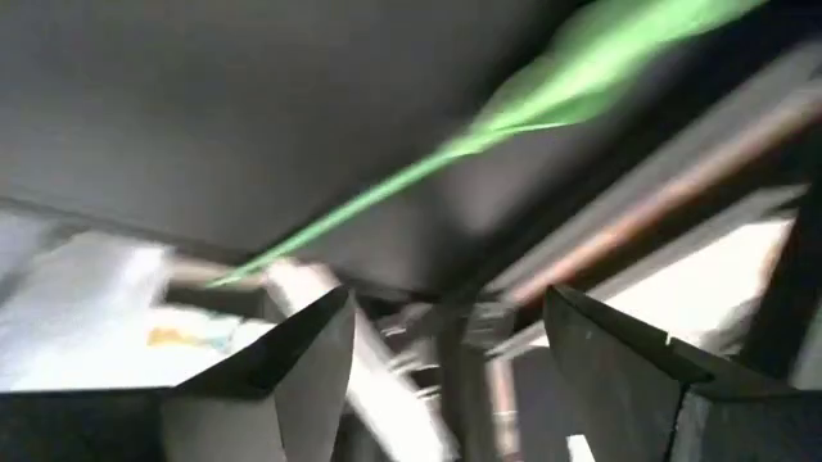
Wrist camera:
the blurred green stem @ [540, 104] offset above or below gripper aim (wrist camera): up by 4.8 cm
lateral gap to the blurred green stem @ [540, 104]: right by 2.6 cm
gripper advance to level with the blurred green stem @ [540, 104]: 3.3 cm
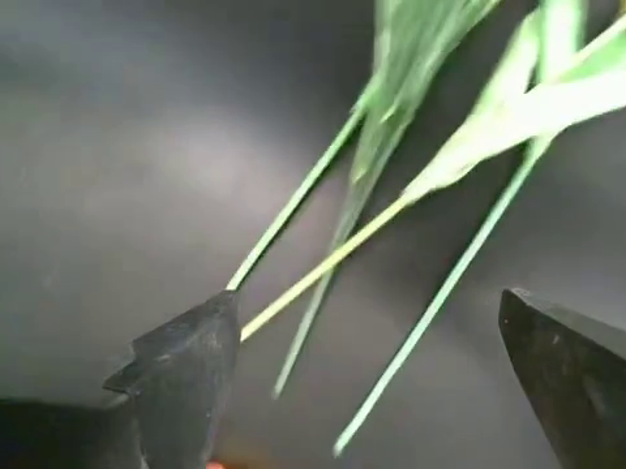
lateral gap to the green stems @ [440, 295]: right by 3.9 cm
gripper advance to level with the green stems @ [440, 295]: 9.0 cm
